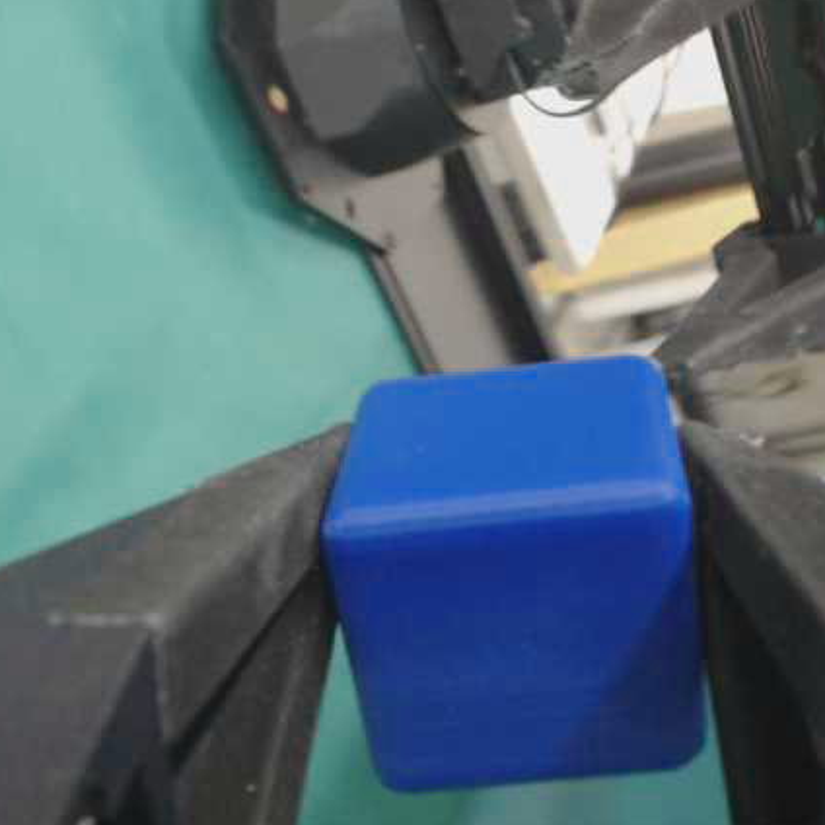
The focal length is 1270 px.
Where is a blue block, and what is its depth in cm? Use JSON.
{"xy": [508, 536], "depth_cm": 13.0}
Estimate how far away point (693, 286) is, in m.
2.091
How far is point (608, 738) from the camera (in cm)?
14.2
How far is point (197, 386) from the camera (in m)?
0.540
